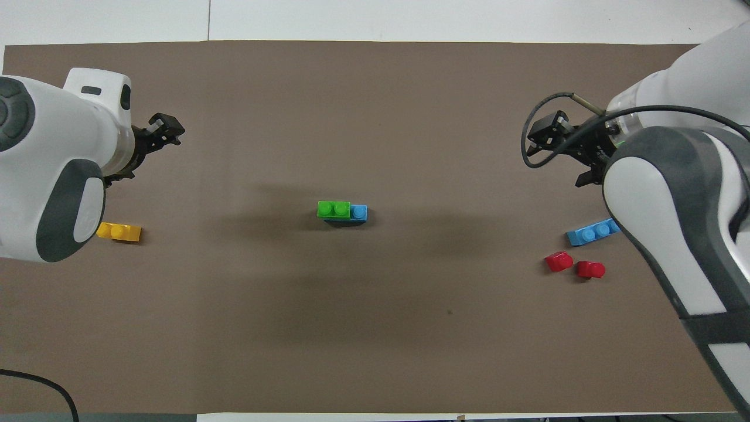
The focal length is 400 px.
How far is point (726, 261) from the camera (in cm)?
29.2
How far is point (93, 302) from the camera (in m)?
0.834
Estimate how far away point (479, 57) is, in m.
0.894
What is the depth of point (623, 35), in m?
0.907
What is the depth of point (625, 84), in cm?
88.6
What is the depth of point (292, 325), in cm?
83.8
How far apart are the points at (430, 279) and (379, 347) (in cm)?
17.5
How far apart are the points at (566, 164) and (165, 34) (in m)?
0.940
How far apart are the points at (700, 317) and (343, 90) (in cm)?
74.9
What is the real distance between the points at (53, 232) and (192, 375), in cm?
53.7
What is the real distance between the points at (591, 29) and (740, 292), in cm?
81.4
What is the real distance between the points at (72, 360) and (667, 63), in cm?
141.6
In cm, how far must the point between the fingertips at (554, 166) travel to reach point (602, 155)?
14.1
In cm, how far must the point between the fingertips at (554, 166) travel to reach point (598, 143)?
14.8
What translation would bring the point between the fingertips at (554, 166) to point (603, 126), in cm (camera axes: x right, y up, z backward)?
-1.2, 3.0, 15.8
